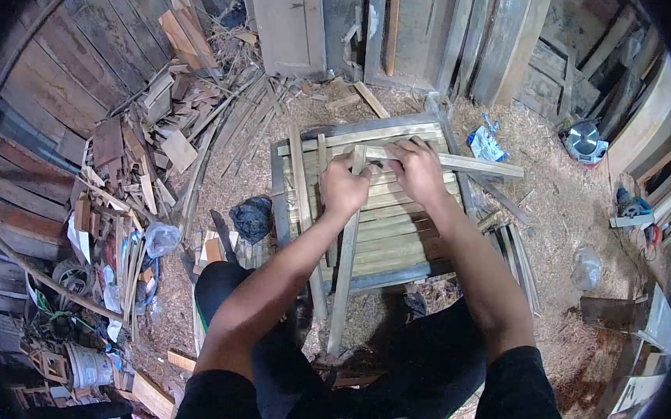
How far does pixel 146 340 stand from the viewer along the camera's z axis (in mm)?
809

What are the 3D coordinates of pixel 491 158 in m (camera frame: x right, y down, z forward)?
(0.604, -0.199, 0.777)

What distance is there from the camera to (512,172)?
1.329 ft

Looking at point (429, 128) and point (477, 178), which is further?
point (477, 178)

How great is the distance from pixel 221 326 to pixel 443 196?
394mm

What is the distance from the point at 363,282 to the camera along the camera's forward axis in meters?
0.430

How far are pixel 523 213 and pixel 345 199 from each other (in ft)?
2.514

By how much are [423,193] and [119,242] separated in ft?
4.497

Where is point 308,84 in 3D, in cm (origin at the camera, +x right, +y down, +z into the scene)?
(-12.3, -56.6, 98.6)

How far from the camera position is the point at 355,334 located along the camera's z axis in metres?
0.698

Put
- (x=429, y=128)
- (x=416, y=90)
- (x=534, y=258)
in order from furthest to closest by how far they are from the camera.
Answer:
(x=416, y=90) → (x=534, y=258) → (x=429, y=128)

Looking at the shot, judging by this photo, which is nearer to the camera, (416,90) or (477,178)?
(477,178)

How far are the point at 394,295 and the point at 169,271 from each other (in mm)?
967

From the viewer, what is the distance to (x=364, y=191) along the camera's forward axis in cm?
38.9

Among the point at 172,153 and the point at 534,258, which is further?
the point at 172,153

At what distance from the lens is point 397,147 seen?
417 millimetres

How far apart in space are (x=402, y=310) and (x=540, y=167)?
0.817 metres

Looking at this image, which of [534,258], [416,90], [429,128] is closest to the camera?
[429,128]

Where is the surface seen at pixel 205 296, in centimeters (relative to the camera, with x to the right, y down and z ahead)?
(-21.6, 14.4, 34.1)

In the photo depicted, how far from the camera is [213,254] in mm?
813

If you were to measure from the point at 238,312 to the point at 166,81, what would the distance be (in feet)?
4.292

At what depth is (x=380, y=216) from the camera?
1.510ft

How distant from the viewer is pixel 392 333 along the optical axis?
0.650 meters
